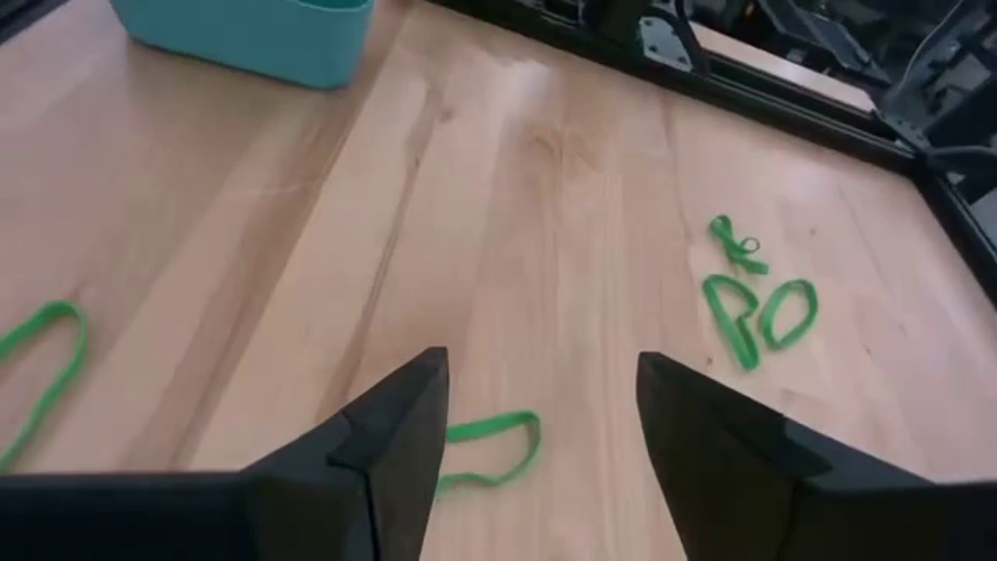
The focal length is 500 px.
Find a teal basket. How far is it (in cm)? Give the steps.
Location: (292, 39)
Endpoints: (150, 44), (362, 44)
Size in the image = 362 - 150 = 212 px
Actual size: about 12.3 cm
Depth = focal length * actual size / size in the image = 500 * 12.3 / 212 = 29.0 cm
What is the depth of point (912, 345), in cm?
35.9
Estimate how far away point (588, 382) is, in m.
0.256
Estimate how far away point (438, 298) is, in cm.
25.9
